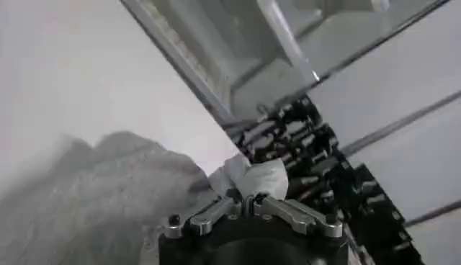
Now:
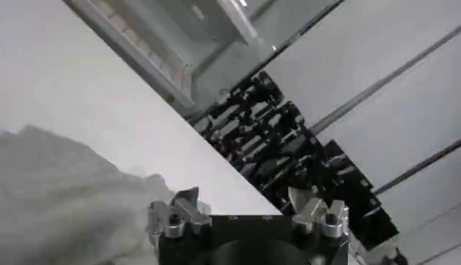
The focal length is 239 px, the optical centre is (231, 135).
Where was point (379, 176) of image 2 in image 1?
[411, 208]
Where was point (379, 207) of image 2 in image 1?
[409, 243]
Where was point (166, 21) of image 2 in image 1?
[212, 34]
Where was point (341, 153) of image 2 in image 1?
[372, 179]
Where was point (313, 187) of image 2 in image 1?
[339, 211]
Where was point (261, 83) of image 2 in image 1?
[300, 103]
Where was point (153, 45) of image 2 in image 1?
[199, 57]
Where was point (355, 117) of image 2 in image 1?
[391, 143]
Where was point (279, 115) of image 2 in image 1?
[313, 135]
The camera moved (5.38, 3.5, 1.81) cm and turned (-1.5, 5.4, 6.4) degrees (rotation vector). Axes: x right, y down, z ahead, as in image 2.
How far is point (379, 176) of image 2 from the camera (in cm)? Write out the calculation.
In image 1: (411, 208)
Lens distortion: small
With the camera's turn undone = (411, 208) rotated by (1.5, -5.4, -6.4) degrees = (383, 179)
Parallax in x = 383 − 379 = 4 px, too small to triangulate
Depth by eye ≈ 241.5 cm
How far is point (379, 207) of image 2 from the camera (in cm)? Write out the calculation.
In image 1: (409, 243)
Lens distortion: small
With the camera's turn undone = (409, 243) rotated by (1.5, -5.4, -6.4) degrees = (384, 211)
Parallax in x = 384 − 379 = 5 px, too small to triangulate
Depth by eye ≈ 179.5 cm
